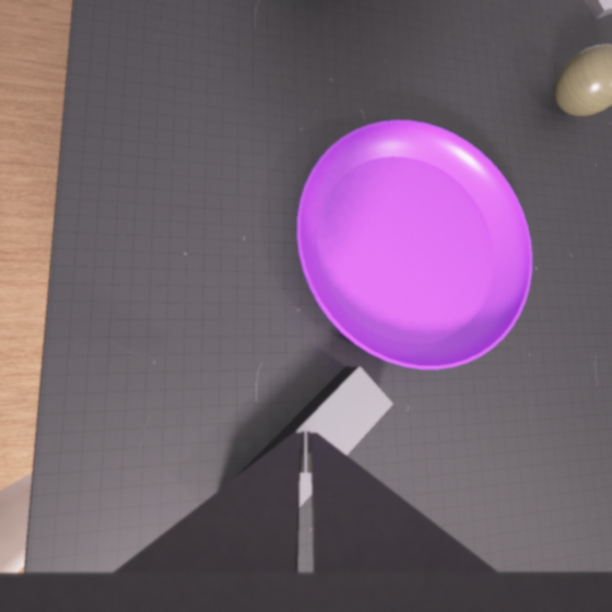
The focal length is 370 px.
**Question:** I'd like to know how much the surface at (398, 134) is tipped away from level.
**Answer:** 49 deg

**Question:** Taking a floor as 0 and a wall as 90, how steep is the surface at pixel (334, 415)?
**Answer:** 0 deg

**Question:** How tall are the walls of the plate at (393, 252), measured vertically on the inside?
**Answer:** 1.5 cm

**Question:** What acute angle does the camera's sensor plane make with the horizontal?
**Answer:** 16 deg

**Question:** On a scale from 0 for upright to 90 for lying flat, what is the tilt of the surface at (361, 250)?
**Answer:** 90 deg

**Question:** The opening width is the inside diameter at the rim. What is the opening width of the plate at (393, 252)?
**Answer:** 14.4 cm

